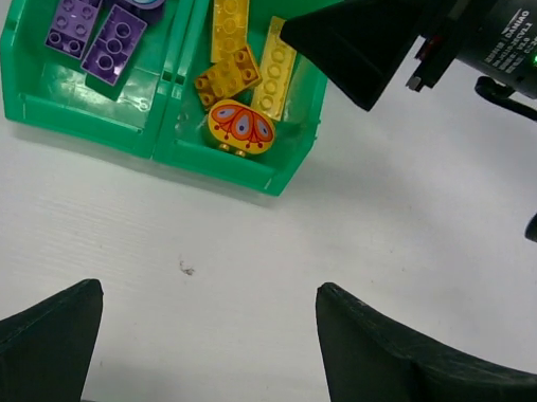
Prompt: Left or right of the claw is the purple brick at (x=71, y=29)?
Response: Should be left.

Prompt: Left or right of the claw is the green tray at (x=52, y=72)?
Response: Should be left.

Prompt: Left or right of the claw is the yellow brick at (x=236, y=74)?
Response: Should be right.

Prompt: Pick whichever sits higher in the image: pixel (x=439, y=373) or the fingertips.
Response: The fingertips are higher in the image.

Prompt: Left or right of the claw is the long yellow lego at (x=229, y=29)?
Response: Should be right.

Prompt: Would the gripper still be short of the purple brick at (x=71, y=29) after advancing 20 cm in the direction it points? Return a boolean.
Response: true

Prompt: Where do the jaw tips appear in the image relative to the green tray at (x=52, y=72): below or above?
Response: The jaw tips appear below the green tray at (x=52, y=72) in the image.

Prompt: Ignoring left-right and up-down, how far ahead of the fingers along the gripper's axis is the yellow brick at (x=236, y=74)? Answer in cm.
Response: I'd say 27.1 cm.

